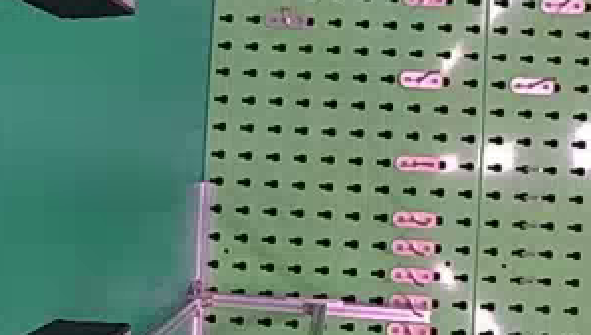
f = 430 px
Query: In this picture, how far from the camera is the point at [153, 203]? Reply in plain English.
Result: 0.608 meters from the camera.
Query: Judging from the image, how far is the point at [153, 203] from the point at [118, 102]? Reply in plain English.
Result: Just about 0.160 meters.
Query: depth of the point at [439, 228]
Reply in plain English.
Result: Maybe 0.744 meters.
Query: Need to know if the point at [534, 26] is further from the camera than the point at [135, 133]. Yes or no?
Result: yes
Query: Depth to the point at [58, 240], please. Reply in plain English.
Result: About 0.415 meters.
